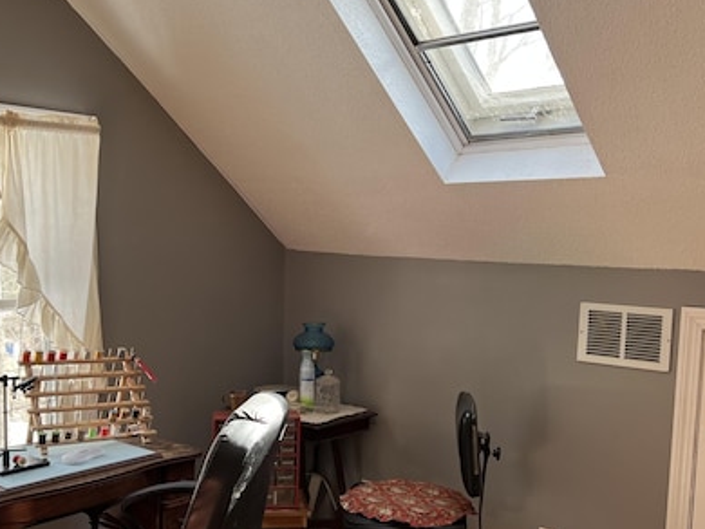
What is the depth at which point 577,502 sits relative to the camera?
3141 mm

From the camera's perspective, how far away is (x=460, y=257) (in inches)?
134

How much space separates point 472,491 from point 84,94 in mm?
1862

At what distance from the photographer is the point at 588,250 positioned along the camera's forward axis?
3055 millimetres

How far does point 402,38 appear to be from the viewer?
2.86 m

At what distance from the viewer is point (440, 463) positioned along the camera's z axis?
351cm

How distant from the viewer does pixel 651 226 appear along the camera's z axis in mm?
2829

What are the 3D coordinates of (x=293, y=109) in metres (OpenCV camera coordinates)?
(-0.20, -0.52, 3.07)

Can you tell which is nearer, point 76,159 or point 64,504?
point 64,504

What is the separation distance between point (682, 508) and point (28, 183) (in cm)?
235

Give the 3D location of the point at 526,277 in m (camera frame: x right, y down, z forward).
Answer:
(0.62, 0.05, 3.26)

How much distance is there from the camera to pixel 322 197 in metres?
3.48

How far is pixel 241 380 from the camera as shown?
3.78m

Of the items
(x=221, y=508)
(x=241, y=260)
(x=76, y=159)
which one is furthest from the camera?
(x=241, y=260)

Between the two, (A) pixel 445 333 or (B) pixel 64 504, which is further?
(A) pixel 445 333

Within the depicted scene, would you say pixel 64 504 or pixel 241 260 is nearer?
pixel 64 504

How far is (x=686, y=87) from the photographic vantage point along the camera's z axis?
7.63ft

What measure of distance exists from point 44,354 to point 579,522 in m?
1.89

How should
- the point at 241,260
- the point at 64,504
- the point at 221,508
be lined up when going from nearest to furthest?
1. the point at 221,508
2. the point at 64,504
3. the point at 241,260

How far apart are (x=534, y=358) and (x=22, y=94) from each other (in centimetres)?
195

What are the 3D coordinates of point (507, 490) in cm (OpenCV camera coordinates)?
(57, 83, 331)

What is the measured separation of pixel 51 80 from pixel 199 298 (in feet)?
3.32

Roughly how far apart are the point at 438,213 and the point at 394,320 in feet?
1.89
